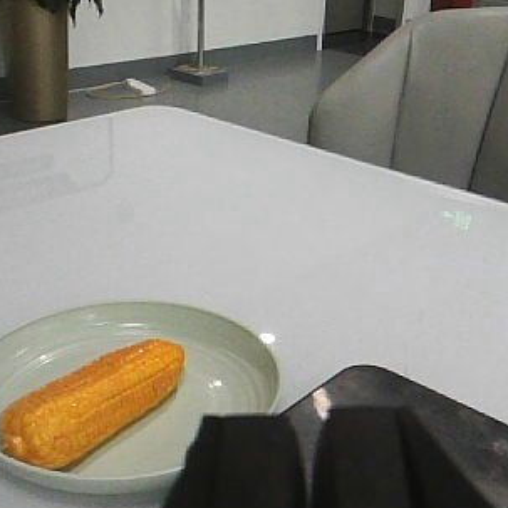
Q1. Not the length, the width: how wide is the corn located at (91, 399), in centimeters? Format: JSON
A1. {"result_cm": 4.4}

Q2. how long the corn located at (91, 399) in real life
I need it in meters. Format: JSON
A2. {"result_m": 0.123}

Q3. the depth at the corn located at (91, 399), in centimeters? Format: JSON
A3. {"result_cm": 47.1}

